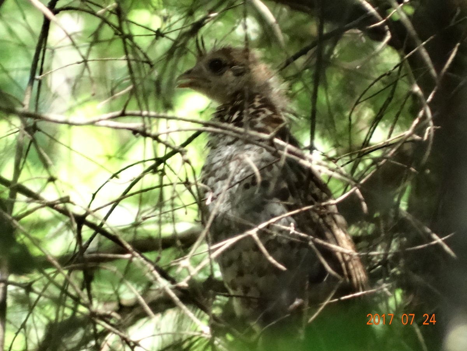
Please tell me the depth of the bird at pixel x=265, y=195 as seen from the camera. (Unit: millimetres) No need to be exact.

about 488 millimeters

depth of point x=105, y=78
(Unit: millimetres) No need to be exact.

about 511 millimeters

If you measured straight from the bird at pixel x=265, y=195 to point x=455, y=4 with a ruler, what would you get in millimetres? No need to be exact.

about 146 millimeters

farther from camera: point x=455, y=4 than point x=255, y=57? (Y/N)

N

What's the distance to point x=427, y=22 from the camera position in millimetres? No need to be exact.

about 461 millimeters

